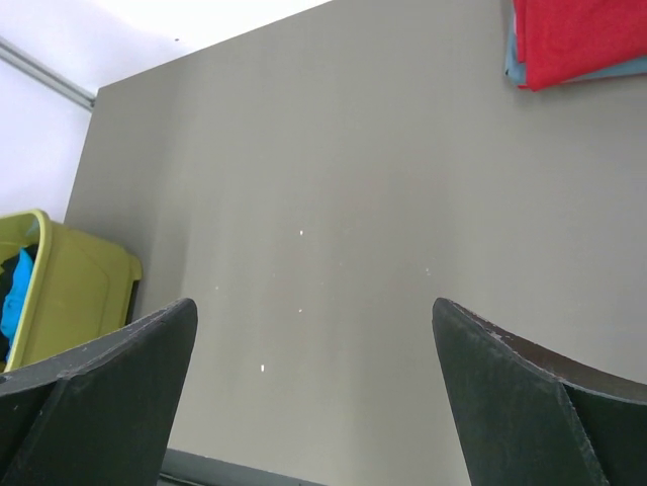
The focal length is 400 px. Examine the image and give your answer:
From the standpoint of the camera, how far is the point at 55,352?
0.524m

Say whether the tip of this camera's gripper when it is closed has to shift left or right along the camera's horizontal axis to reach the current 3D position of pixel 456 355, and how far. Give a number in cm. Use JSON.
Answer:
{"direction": "right", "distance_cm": 4.4}

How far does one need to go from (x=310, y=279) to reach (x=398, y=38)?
0.361 m

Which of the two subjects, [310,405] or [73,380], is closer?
[73,380]

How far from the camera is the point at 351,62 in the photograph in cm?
58.3

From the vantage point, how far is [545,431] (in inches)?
2.97

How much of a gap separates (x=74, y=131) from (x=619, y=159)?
1.051m

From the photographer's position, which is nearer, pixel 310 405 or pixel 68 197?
pixel 310 405

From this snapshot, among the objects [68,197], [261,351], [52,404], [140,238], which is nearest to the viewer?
[52,404]

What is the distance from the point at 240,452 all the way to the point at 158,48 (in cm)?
75.6

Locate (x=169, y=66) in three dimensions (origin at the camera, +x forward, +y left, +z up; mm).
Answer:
(796, 318, 367)

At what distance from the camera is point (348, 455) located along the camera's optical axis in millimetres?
441

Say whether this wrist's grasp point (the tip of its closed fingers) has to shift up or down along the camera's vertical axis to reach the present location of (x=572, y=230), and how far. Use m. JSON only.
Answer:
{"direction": "up", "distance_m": 0.037}

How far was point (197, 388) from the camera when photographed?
55.6cm

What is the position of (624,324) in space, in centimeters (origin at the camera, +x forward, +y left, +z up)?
(36.0, -27.4, -7.1)

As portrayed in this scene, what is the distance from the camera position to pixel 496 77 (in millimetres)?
476

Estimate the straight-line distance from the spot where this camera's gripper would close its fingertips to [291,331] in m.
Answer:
0.377

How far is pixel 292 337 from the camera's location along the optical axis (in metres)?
0.511

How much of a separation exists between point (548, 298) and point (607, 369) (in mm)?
78

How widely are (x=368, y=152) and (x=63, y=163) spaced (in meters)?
0.759

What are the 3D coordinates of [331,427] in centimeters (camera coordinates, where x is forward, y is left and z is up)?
(45.8, -0.6, -21.0)

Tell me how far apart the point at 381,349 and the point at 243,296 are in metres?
0.216

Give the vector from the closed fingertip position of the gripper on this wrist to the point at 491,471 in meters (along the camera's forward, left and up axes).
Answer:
(-0.051, -0.045, -0.036)

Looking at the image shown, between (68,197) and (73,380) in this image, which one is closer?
(73,380)

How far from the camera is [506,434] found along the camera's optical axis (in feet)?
0.298

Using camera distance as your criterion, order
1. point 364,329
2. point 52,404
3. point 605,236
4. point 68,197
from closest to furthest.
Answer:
point 52,404, point 605,236, point 364,329, point 68,197

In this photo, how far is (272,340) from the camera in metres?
0.522
